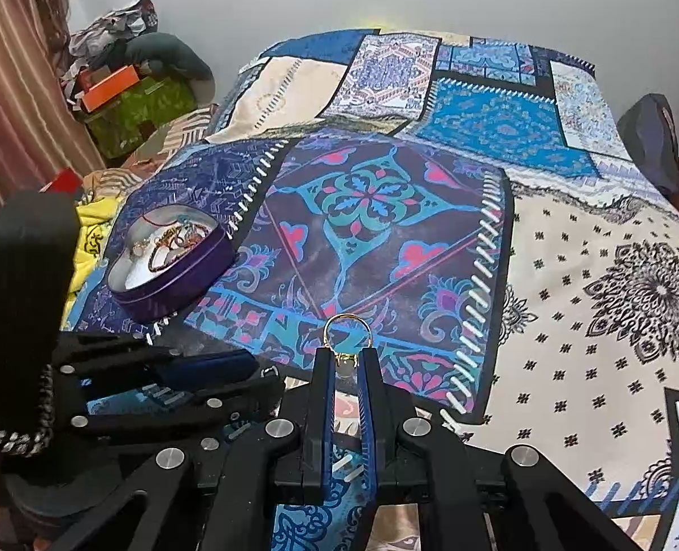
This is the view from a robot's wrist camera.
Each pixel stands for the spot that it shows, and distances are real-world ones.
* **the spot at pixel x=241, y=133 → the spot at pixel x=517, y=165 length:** 0.425m
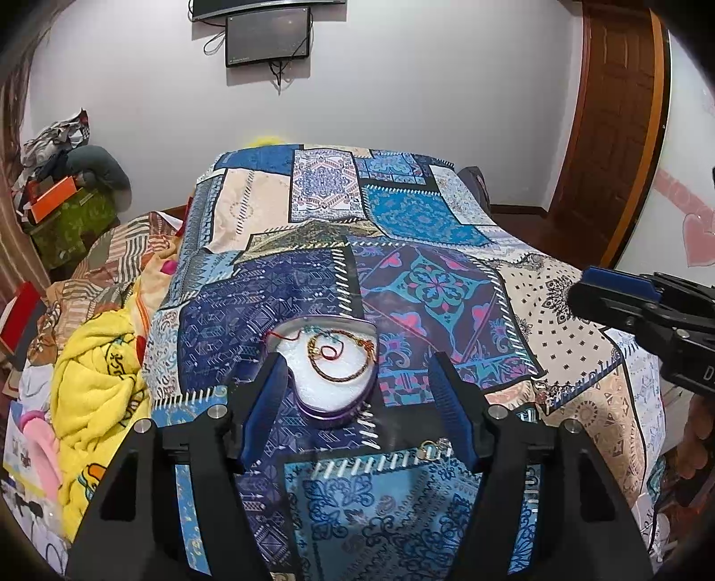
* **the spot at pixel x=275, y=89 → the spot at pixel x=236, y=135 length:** 0.312m
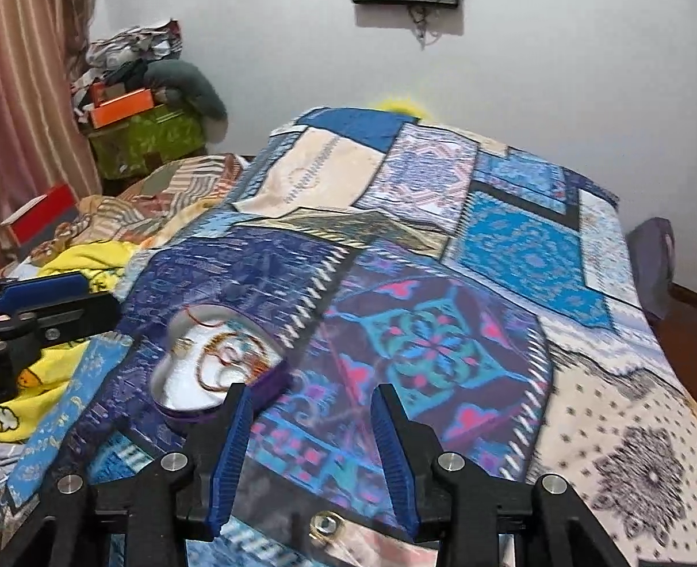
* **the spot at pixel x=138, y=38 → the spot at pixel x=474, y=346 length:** 1.791m
